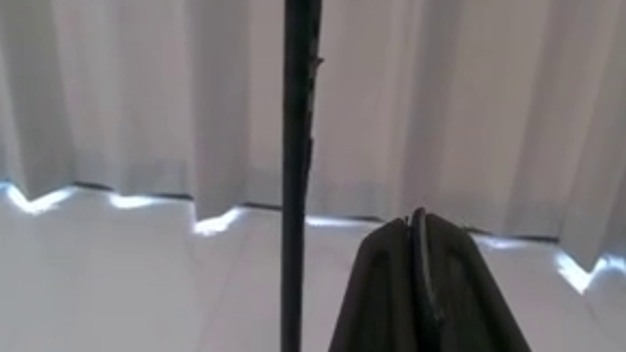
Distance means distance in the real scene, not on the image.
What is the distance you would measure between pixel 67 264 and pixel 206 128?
380 millimetres

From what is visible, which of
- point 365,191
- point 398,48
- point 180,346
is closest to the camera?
point 180,346

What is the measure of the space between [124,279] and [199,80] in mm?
410

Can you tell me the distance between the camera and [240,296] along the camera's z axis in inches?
51.36

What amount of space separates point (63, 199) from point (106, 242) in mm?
210

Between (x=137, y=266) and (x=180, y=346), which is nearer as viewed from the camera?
(x=180, y=346)

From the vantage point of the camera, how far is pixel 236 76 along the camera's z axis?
1450 millimetres

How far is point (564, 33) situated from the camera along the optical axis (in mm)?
1313

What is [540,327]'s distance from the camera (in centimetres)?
126.7

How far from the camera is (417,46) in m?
1.315

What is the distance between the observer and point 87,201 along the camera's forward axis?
1578 millimetres

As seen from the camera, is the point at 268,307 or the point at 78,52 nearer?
the point at 268,307

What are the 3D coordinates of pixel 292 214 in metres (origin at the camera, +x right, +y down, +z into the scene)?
(-0.018, 0.037, 0.640)

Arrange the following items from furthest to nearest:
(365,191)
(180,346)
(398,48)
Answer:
1. (365,191)
2. (398,48)
3. (180,346)

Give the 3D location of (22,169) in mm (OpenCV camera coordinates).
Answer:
(-614, -9, 1524)

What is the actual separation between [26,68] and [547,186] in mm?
1099

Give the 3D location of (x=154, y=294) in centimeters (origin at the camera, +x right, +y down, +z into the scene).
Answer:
(-29.2, 22.3, 129.3)

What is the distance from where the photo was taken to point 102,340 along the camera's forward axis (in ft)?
3.853

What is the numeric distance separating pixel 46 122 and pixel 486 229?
0.972 metres

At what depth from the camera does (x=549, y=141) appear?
4.646 feet

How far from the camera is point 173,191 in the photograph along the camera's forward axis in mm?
1582

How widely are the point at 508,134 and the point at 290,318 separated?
0.866 meters
